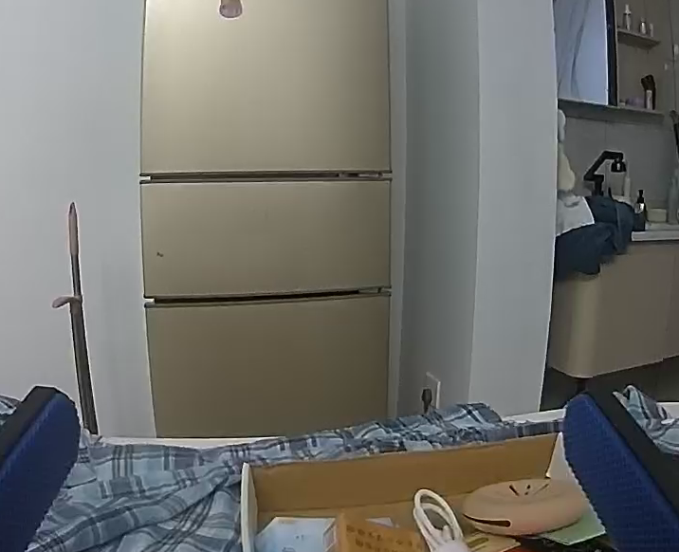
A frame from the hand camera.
Check whether the distance from the camera to the point at <651, 226> exceeds 300 centimetres.
Nope.
Check whether the distance from the camera to the point at <211, 237> exceeds 240 centimetres.
Nope.
Check whether the distance from the camera to the point at <4, 275> exceeds 320 centimetres.
Nope.
Check whether the distance from the camera to the point at <309, 383> exceeds 60 centimetres.
Yep.
Check whether the distance from the camera to the point at <269, 396> exceeds 300 centimetres.
Nope.
